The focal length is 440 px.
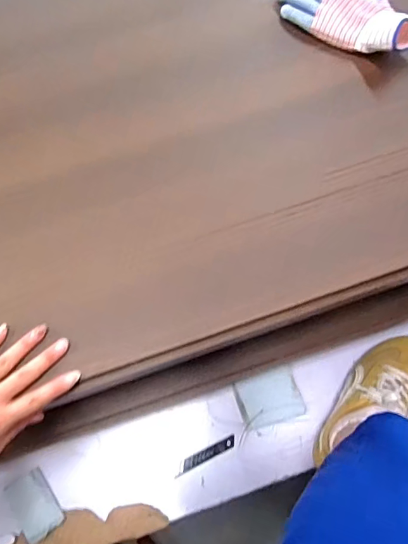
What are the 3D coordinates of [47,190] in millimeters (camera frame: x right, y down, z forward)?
(-186, -97, 520)

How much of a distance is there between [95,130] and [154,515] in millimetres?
523

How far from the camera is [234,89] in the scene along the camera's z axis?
58.9 centimetres

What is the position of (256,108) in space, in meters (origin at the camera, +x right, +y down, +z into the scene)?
(0.067, -0.211, 0.585)

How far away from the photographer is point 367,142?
0.549m

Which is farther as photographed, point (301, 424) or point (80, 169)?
point (301, 424)

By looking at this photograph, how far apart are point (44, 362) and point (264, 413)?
350 millimetres

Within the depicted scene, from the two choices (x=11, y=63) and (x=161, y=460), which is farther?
(x=161, y=460)

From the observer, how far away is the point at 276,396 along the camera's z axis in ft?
2.141

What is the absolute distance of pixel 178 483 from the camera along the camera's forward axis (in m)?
0.614

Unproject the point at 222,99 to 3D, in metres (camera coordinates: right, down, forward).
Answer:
(0.023, -0.224, 0.586)

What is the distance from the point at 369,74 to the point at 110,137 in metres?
0.334

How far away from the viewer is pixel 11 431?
0.408 m

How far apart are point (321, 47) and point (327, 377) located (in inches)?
17.95

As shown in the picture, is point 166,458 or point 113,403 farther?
point 166,458

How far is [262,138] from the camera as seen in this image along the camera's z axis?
0.575 metres

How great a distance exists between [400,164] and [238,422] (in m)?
0.405

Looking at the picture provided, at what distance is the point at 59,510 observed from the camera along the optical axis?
596 millimetres

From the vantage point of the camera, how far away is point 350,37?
0.580m

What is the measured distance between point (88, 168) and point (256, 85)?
0.246 metres

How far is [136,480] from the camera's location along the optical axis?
2.022 feet
